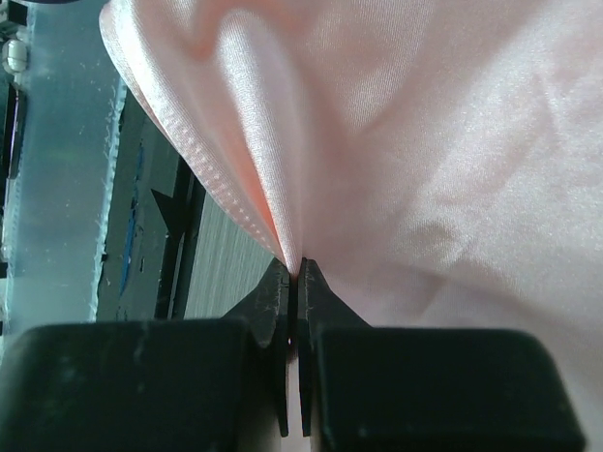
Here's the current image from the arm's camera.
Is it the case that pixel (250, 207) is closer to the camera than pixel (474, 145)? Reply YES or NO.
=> YES.
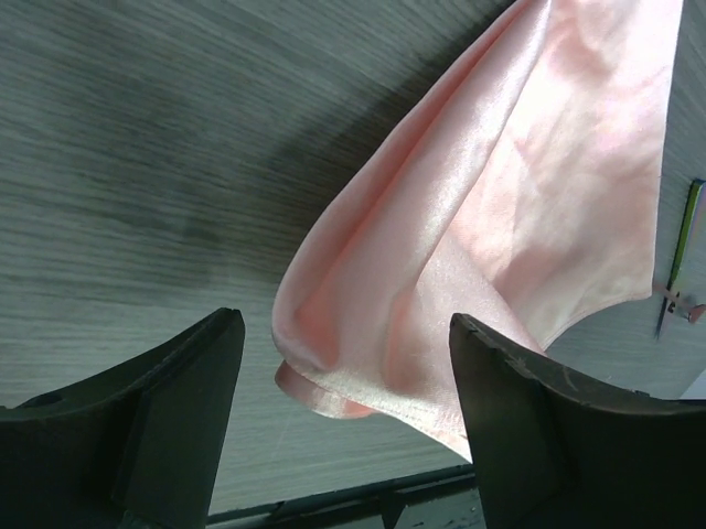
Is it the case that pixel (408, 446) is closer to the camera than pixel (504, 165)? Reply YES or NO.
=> NO.
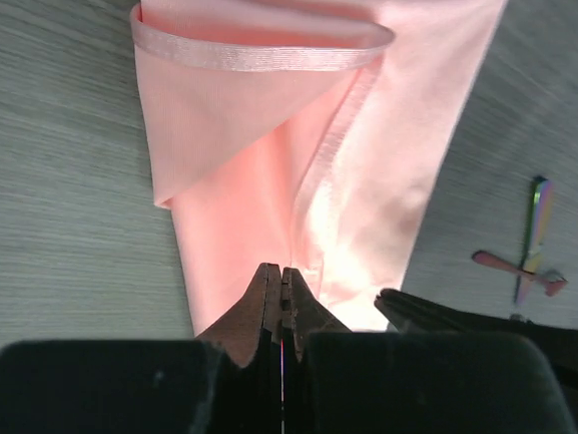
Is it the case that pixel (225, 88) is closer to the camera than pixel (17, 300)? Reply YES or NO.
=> YES.
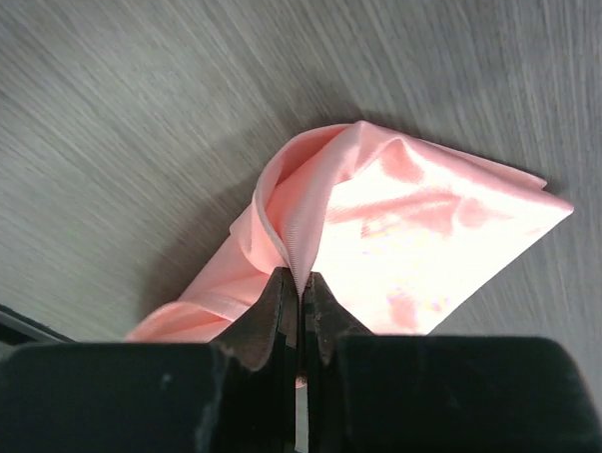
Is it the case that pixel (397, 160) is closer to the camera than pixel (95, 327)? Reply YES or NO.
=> YES.
